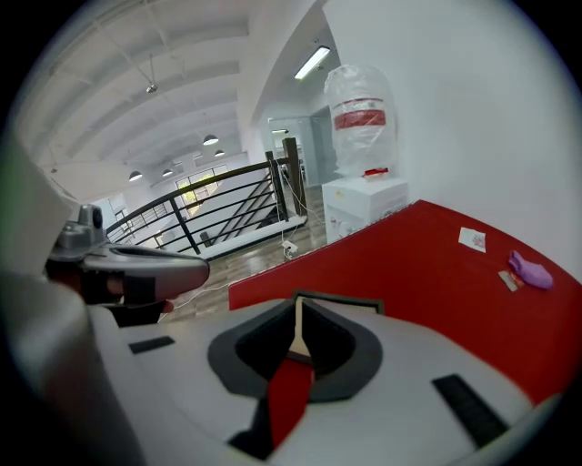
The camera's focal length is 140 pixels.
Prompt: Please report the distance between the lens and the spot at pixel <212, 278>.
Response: Around 146.8 cm.

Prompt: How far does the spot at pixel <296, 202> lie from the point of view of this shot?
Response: Looks like 213.9 cm.

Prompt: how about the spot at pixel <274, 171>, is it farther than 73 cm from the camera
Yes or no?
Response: Yes

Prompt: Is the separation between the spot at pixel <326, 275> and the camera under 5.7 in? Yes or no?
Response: No

